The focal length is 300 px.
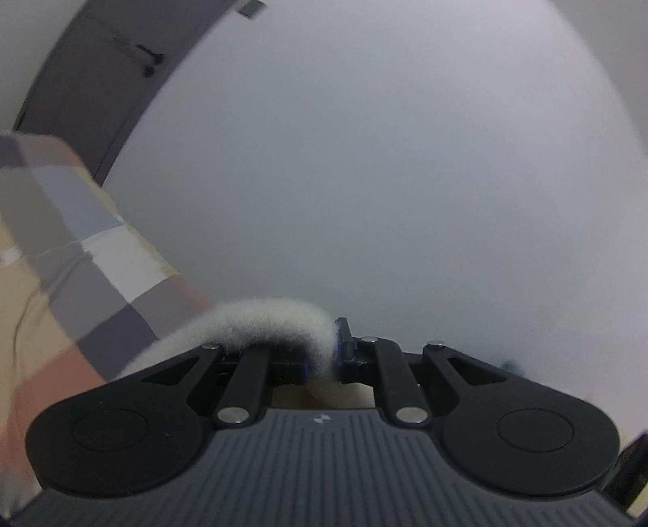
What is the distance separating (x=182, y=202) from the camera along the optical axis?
3.590 ft

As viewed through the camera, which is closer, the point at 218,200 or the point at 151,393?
the point at 151,393

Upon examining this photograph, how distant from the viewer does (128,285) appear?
0.517 meters

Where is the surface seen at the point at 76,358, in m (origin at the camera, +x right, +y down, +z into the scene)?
(-0.351, 0.133, 0.307)

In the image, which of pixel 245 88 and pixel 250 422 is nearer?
pixel 250 422

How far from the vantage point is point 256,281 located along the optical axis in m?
1.171

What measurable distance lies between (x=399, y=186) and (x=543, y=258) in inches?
31.22

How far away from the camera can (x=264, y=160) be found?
1057 millimetres

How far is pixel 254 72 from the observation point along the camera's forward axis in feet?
3.172

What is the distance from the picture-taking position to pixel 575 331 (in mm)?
1124

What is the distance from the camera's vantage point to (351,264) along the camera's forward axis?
1156 mm

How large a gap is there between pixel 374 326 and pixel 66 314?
42.83 inches

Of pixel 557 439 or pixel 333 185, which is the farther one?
pixel 333 185

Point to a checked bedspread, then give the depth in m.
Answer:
(80, 260), 0.447 m

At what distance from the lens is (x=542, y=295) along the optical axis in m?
1.200

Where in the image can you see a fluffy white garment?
(258, 324)

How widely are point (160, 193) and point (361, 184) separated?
801 mm

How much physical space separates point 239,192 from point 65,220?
0.686 meters

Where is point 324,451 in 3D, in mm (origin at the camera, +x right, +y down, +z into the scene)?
(0, 37, 52)
